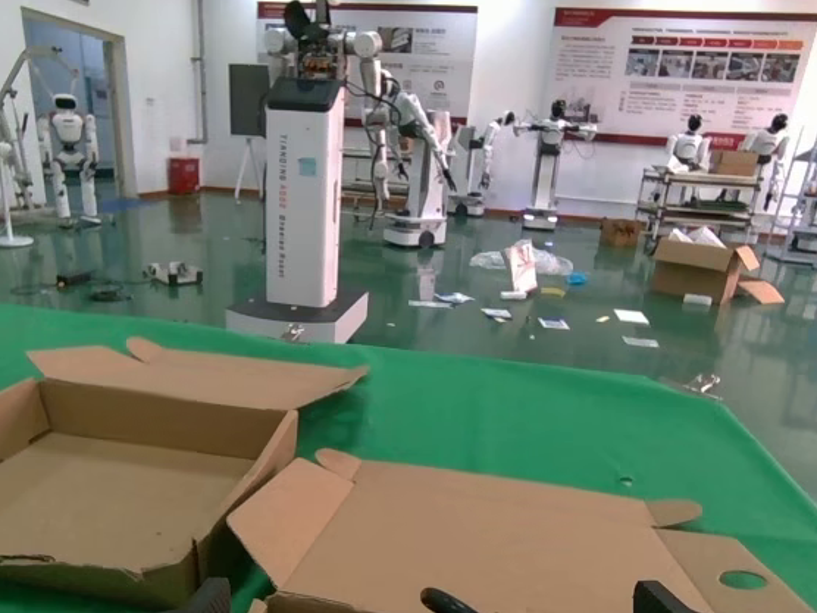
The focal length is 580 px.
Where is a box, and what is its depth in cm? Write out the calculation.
Location: (547, 557)
Edge pixels: (265, 570), (786, 586)
Apparent span = sqrt((786 - 265)^2 + (586 - 570)^2) = 521 px
True span ≈ 30.0 cm
Distance from the camera = focal length * true span / apparent span = 580 * 30.0 / 521 = 33.4 cm
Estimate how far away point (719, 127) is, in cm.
597.3
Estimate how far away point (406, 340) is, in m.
3.14
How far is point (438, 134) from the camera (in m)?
4.94
